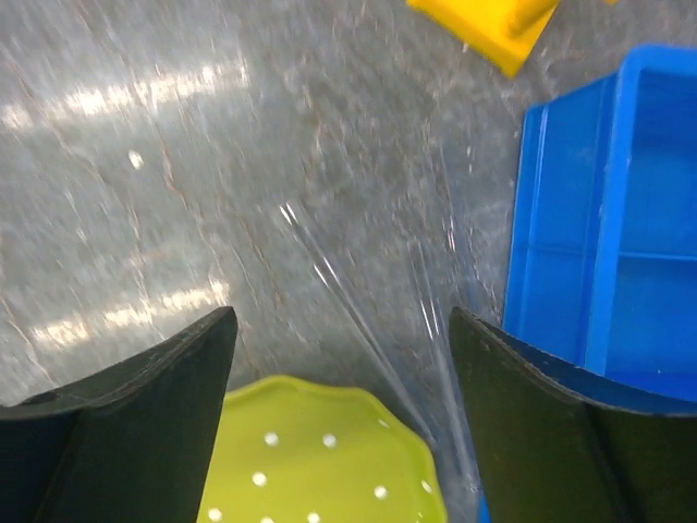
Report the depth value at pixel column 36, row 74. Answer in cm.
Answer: 22.2 centimeters.
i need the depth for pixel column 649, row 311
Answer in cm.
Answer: 28.9 centimeters.
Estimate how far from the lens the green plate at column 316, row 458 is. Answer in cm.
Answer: 25.7 centimeters.
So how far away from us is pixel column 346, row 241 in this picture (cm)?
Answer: 25.6 centimeters.
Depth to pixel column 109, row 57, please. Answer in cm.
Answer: 22.6 centimeters.
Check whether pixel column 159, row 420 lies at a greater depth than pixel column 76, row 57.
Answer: No.
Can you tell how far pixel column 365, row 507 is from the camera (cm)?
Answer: 26.5 centimeters.
